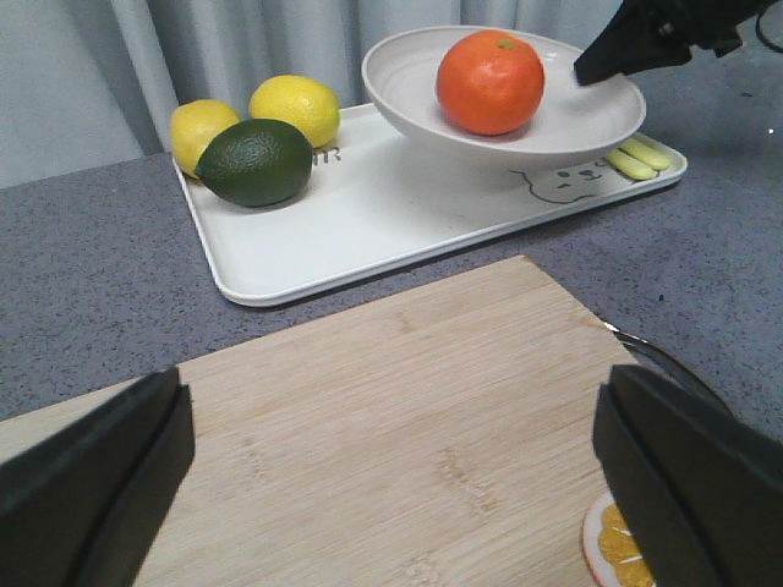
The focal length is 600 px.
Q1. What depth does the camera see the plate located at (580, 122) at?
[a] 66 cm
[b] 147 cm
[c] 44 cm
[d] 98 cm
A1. [c]

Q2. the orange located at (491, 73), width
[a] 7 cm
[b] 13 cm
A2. [a]

